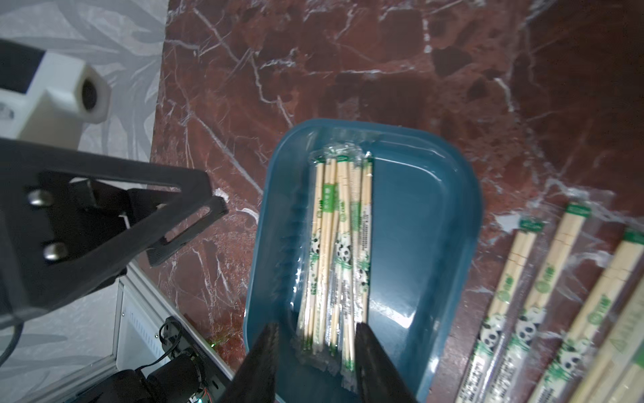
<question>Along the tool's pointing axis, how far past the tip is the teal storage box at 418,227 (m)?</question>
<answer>Still 0.114 meters.</answer>
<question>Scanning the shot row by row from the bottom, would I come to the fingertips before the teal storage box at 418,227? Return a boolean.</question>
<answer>True.</answer>
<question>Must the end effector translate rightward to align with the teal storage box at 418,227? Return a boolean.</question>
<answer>true</answer>
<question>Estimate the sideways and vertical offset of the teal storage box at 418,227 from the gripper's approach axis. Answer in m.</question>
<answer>Move 0.093 meters to the right and 0.024 meters down.</answer>
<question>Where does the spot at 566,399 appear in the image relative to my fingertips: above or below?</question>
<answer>The spot at 566,399 appears below the fingertips in the image.</answer>
